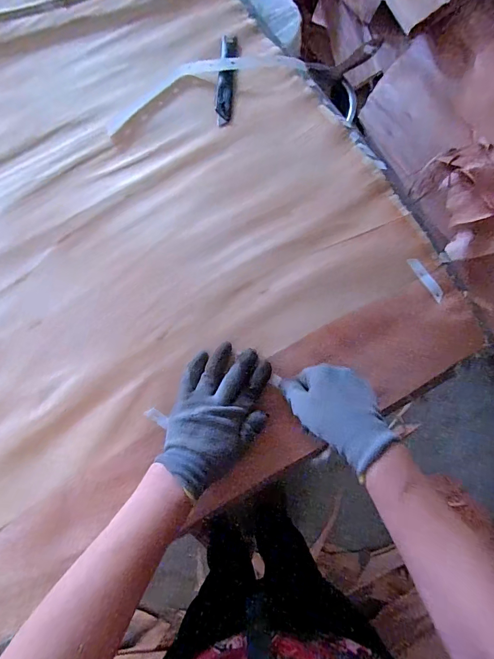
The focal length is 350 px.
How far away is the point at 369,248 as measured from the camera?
1.432 feet

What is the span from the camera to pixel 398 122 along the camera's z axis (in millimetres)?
1121

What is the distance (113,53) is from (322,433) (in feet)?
2.121

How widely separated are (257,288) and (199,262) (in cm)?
8.2

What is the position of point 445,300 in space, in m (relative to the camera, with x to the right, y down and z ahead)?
(0.249, -0.037, 0.433)

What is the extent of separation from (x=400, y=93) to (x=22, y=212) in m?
1.171

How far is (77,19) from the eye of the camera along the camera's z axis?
22.42 inches

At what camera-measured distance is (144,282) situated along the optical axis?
0.434 metres

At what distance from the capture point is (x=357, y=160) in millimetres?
464

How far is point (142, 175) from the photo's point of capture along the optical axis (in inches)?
18.85

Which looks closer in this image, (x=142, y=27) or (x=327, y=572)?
(x=142, y=27)

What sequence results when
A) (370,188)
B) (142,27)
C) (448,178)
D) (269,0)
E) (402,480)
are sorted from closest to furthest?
(402,480)
(370,188)
(142,27)
(269,0)
(448,178)

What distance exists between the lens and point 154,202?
18.27 inches

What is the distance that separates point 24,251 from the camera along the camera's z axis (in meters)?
0.445

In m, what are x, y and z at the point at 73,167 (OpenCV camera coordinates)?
(-0.242, -0.225, 0.481)

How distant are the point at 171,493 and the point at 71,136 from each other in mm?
500

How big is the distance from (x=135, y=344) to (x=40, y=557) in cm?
25.9

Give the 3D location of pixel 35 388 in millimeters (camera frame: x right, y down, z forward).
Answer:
(-252, 70, 411)

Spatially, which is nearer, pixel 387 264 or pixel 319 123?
pixel 387 264

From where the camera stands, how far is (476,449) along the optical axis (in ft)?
3.818

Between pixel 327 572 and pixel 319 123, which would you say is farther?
pixel 327 572

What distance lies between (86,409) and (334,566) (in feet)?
3.395

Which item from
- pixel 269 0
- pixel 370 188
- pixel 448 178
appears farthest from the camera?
pixel 448 178
